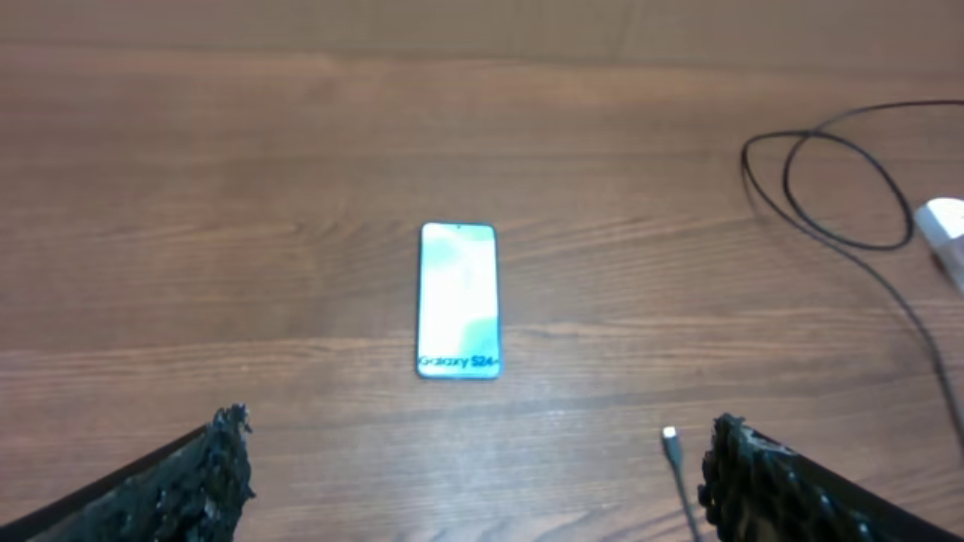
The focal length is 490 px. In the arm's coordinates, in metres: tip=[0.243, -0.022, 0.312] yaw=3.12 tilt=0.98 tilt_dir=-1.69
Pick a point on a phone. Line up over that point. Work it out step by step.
Phone: pixel (460, 333)
Going straight down, the gripper lands at: (418, 520)
Error right in the picture: about 0.026 m
Error up in the picture: about 0.152 m
Picture right, in the arm's axes = (cos(yaw), sin(yaw)) = (cos(3.12), sin(3.12)) = (-1.000, 0.022)
Picture up, in the arm's axes = (-sin(yaw), cos(yaw)) = (-0.022, -1.000)
Move = error right * picture right + error up * picture up = 0.026 * (-1.000, 0.022) + 0.152 * (-0.022, -1.000) = (-0.029, -0.151) m
Target = tip + move = (0.243, -0.022) + (-0.029, -0.151) = (0.214, -0.173) m
Distance to move = sqrt((-0.029)^2 + (-0.151)^2) = 0.154 m
Lined up before the move (within 0.02 m)? 0.154 >= 0.02, so no
